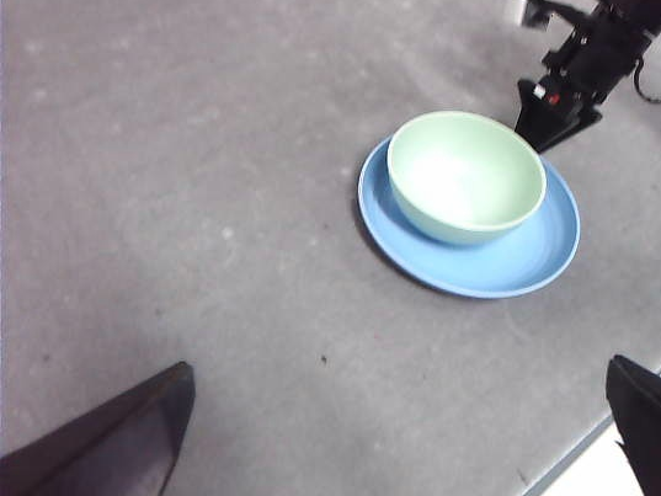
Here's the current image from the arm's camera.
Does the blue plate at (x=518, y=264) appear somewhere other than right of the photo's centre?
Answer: no
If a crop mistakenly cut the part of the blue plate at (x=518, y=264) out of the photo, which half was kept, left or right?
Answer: left
